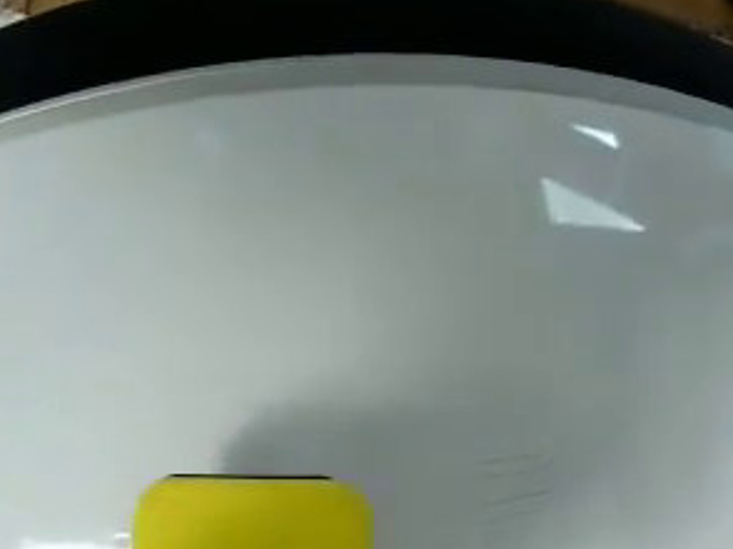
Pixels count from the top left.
Q: Could you estimate how far the point at x=612, y=340 is from the camera?
A: 170 mm
Q: Quick check: how far is the point at x=612, y=340 from the point at x=504, y=270?
A: 46 mm
Q: What depth does the camera see the point at x=469, y=400 at?
A: 157 mm
Q: Depth ordering question: the point at x=450, y=370 in front of the point at x=547, y=108 relative to the camera? Write 1 for yes and 0 for no.
A: 1
Q: Tell me the distance from the camera to the point at x=93, y=210.
A: 161 mm
Q: How far is the point at x=43, y=153 from me, looking through this camera?
A: 166 mm
Q: Give me the depth of the point at x=504, y=270.
A: 171 mm
